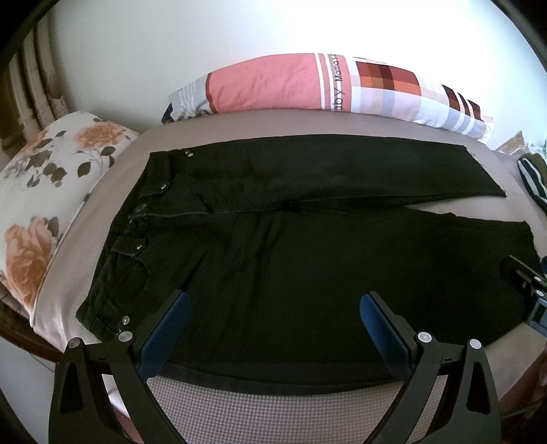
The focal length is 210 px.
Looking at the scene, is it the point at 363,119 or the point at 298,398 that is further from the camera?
the point at 363,119

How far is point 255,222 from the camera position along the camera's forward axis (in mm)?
251

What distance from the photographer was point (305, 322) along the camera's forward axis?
17.9 cm

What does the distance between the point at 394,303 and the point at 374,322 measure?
0.11 m

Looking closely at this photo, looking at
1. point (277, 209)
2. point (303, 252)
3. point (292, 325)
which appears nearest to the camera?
point (292, 325)

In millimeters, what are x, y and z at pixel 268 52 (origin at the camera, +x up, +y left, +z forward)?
(489, 15, 420)

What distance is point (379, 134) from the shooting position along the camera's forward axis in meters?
0.39

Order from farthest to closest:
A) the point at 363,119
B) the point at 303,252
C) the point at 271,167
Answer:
the point at 363,119
the point at 271,167
the point at 303,252

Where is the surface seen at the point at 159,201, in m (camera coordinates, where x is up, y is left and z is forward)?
(0.046, 0.173, 0.285)

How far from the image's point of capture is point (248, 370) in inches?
6.09

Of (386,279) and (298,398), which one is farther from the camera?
(386,279)

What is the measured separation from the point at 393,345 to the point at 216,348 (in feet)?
0.51

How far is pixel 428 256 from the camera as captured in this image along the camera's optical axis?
20.2cm

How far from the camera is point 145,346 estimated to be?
2.37 inches

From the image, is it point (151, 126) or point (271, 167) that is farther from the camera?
point (151, 126)

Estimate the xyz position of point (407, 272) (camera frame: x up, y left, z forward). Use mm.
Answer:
(-43, -145, 195)

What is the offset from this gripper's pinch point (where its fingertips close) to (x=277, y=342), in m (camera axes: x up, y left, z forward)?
(-0.062, -0.004, 0.039)

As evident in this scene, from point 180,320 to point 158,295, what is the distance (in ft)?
0.44

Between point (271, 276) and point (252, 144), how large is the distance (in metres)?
0.27

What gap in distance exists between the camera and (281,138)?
0.38 metres

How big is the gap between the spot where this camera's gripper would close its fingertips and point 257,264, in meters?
0.09

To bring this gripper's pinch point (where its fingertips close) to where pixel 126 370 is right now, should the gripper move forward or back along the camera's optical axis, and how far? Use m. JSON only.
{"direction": "back", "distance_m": 0.085}

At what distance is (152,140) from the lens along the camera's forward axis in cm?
46.9

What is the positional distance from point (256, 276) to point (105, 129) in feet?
2.22

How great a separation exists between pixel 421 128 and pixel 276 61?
0.43 metres

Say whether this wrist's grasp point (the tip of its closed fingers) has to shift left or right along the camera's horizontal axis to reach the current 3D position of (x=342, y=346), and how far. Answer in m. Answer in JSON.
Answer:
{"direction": "right", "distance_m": 0.061}

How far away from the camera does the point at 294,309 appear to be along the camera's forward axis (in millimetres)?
188
